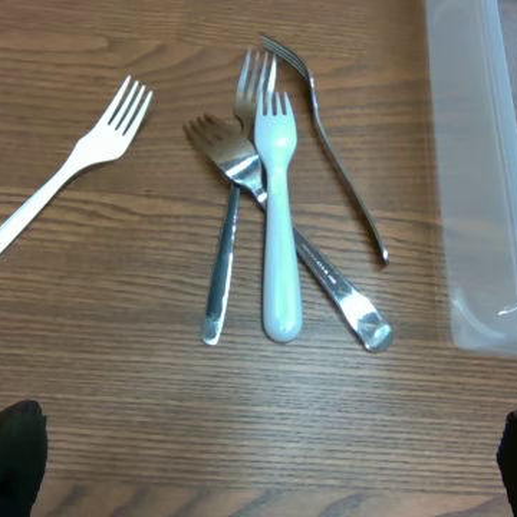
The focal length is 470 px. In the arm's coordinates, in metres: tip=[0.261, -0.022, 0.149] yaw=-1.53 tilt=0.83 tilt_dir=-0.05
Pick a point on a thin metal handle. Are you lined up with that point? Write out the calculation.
Thin metal handle: at (219, 293)
Spot straight below the gripper: (241, 434)
Gap right in the picture: about -0.016 m
Gap up in the picture: about 0.076 m
Picture right, in the arm's axes = (cos(yaw), sin(yaw)) = (cos(-1.53), sin(-1.53)) = (0.041, -0.999)
Picture up, in the arm's axes = (-sin(yaw), cos(yaw)) = (0.999, 0.041)
Move = gap right * picture right + gap up * picture up = -0.016 * (0.041, -0.999) + 0.076 * (0.999, 0.041) = (0.075, 0.019) m
Goal = tip + move = (0.261, -0.022) + (0.075, 0.019) = (0.336, -0.003) m
Distance to move = sqrt(0.075^2 + 0.019^2) = 0.077 m
Lined up (within 0.02 m)? 0.077 >= 0.02, so no
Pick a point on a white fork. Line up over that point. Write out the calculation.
White fork: at (276, 127)
Spot straight below the gripper: (241, 434)
Gap right in the picture: about 0.014 m
Gap up in the picture: about 0.177 m
Picture right, in the arm's axes = (cos(yaw), sin(yaw)) = (cos(-1.53), sin(-1.53)) = (0.041, -0.999)
Picture up, in the arm's axes = (-sin(yaw), cos(yaw)) = (0.999, 0.041)
Move = gap right * picture right + gap up * picture up = 0.014 * (0.041, -0.999) + 0.177 * (0.999, 0.041) = (0.177, -0.007) m
Goal = tip + move = (0.261, -0.022) + (0.177, -0.007) = (0.438, -0.029) m
Distance to move = sqrt(0.177^2 + (-0.007)^2) = 0.177 m
Already lined up (within 0.02 m)? 0.177 >= 0.02, so no
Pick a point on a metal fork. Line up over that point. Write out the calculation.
Metal fork: at (282, 50)
Spot straight below the gripper: (241, 434)
Gap right in the picture: about 0.019 m
Gap up in the picture: about 0.256 m
Picture right, in the arm's axes = (cos(yaw), sin(yaw)) = (cos(-1.53), sin(-1.53)) = (0.041, -0.999)
Picture up, in the arm's axes = (-sin(yaw), cos(yaw)) = (0.999, 0.041)
Move = gap right * picture right + gap up * picture up = 0.019 * (0.041, -0.999) + 0.256 * (0.999, 0.041) = (0.257, -0.008) m
Goal = tip + move = (0.261, -0.022) + (0.257, -0.008) = (0.518, -0.030) m
Distance to move = sqrt(0.257^2 + (-0.008)^2) = 0.257 m
Already lined up (within 0.02 m)? 0.257 >= 0.02, so no
